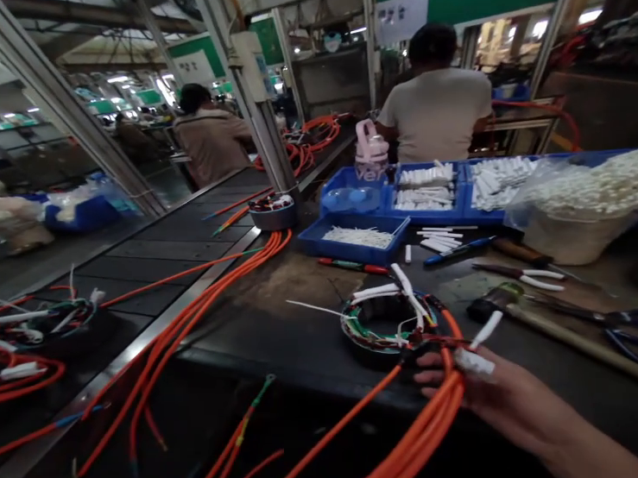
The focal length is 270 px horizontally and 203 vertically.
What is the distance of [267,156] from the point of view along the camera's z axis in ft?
2.295

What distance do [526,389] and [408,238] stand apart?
41.4 cm

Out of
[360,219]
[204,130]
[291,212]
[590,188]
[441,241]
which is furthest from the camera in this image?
[204,130]

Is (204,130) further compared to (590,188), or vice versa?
(204,130)

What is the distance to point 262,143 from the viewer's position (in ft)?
2.204

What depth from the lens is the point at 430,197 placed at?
665 millimetres

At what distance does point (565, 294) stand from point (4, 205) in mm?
1470

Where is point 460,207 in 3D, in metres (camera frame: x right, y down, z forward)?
(0.292, -0.085, 0.570)

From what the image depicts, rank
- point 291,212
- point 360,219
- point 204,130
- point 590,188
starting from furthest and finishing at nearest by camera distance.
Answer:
1. point 204,130
2. point 291,212
3. point 360,219
4. point 590,188

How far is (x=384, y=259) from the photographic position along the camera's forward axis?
0.492m

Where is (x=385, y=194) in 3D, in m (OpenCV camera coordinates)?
(0.149, -0.131, 0.623)

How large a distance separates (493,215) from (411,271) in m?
0.226

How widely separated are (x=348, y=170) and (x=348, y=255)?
0.415 meters

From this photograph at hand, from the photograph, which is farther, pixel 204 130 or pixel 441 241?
pixel 204 130

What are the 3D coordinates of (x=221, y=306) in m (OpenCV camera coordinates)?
(-0.177, 0.163, 0.477)

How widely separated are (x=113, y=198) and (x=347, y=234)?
35.57 inches

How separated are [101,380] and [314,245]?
454mm

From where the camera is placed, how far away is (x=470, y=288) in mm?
430

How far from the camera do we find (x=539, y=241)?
0.447m

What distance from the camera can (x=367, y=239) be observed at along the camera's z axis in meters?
0.586

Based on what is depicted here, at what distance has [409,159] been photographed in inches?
56.77

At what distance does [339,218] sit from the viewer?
64.0 centimetres
